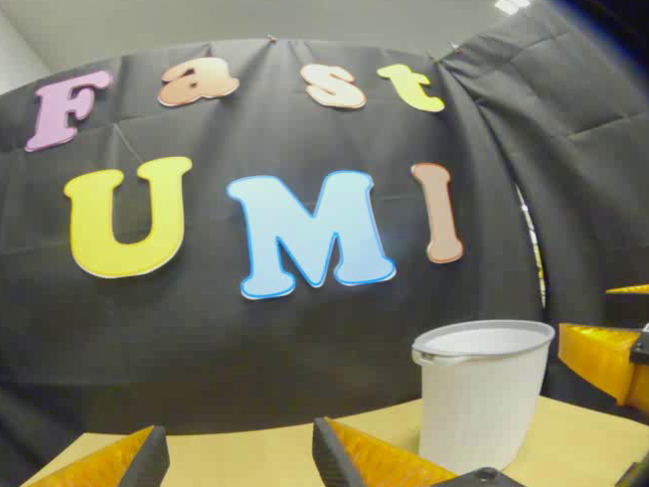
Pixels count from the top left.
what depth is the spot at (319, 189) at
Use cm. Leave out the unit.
92.2
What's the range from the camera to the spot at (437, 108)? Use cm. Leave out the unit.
121.7
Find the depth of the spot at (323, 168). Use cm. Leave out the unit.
94.6
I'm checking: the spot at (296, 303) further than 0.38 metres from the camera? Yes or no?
Yes
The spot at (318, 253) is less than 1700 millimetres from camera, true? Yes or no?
Yes
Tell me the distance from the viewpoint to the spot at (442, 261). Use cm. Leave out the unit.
98.0
